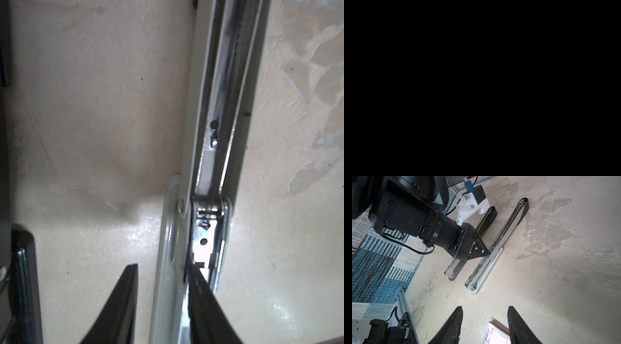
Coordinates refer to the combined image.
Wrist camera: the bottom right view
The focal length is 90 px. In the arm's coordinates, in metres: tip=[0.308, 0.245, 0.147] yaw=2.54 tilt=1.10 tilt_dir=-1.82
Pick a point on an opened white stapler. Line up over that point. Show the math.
Opened white stapler: pixel (487, 270)
Where the gripper would land: (520, 314)
Error right in the picture ≈ -0.069 m
Error up in the picture ≈ 0.101 m
Picture right, in the arm's axes = (cos(yaw), sin(yaw)) = (cos(2.54), sin(2.54)) = (-0.824, 0.566)
Picture up, in the arm's axes = (-sin(yaw), cos(yaw)) = (-0.566, -0.824)
Move = error right × picture right + error up × picture up = -0.069 × (-0.824, 0.566) + 0.101 × (-0.566, -0.824) = (0.000, -0.122) m
New position = tip + move = (0.308, 0.245) + (0.000, -0.122) = (0.308, 0.123) m
Distance to move = √(0.000² + (-0.122)²) = 0.122 m
Lined up before the move (within 0.02 m)? 0.122 ≥ 0.02, so no
